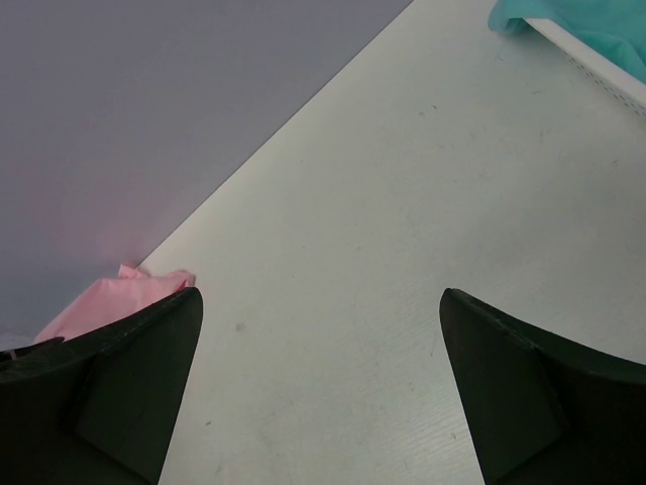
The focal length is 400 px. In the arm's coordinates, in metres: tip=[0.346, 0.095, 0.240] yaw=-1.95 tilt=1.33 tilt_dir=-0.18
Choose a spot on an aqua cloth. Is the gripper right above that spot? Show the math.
Aqua cloth: at (611, 25)
Spot straight below the gripper: (507, 351)
Offset right in the image ≈ 0.127 m
Offset up in the image ≈ 0.228 m
Image right, in the arm's axes = (cos(yaw), sin(yaw)) = (cos(-1.95), sin(-1.95)) = (-0.370, -0.929)
Image up, in the arm's axes = (-sin(yaw), cos(yaw)) = (0.929, -0.370)
Move = offset right · image right + offset up · image up = 0.127 · (-0.370, -0.929) + 0.228 · (0.929, -0.370) = (0.165, -0.202) m
Target = tip + move = (0.346, 0.095) + (0.165, -0.202) = (0.511, -0.107) m
Length of the move = √(0.165² + (-0.202)²) = 0.261 m
Lined up (within 0.02 m)? 0.261 ≥ 0.02, so no
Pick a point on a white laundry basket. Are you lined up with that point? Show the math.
White laundry basket: at (629, 90)
Spot straight below the gripper: (507, 351)
Offset right in the image ≈ 0.121 m
Offset up in the image ≈ 0.142 m
Image right, in the arm's axes = (cos(yaw), sin(yaw)) = (cos(-1.95), sin(-1.95)) = (-0.370, -0.929)
Image up, in the arm's axes = (-sin(yaw), cos(yaw)) = (0.929, -0.370)
Move = offset right · image right + offset up · image up = 0.121 · (-0.370, -0.929) + 0.142 · (0.929, -0.370) = (0.087, -0.165) m
Target = tip + move = (0.346, 0.095) + (0.087, -0.165) = (0.433, -0.070) m
Length of the move = √(0.087² + (-0.165)²) = 0.187 m
Lined up (within 0.02 m)? 0.187 ≥ 0.02, so no
